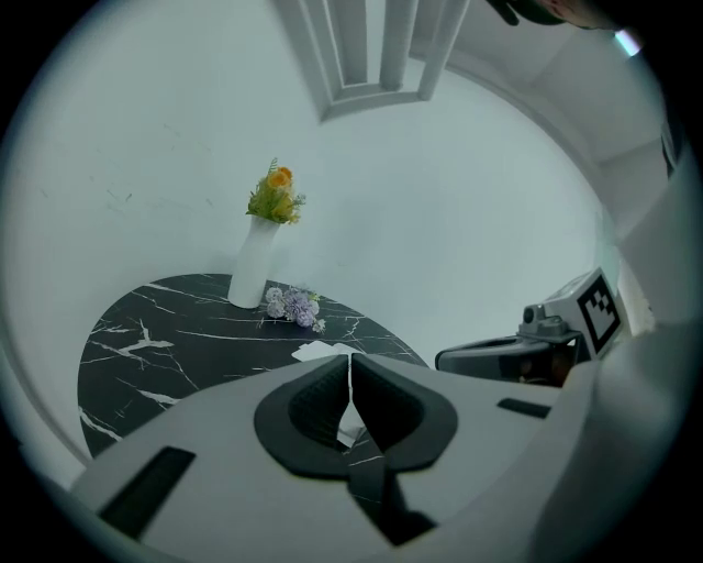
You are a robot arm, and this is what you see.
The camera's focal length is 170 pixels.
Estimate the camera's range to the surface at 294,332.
390 millimetres

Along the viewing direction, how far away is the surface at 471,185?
668 millimetres

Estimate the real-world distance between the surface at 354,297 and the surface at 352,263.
162 millimetres

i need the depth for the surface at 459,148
656 millimetres

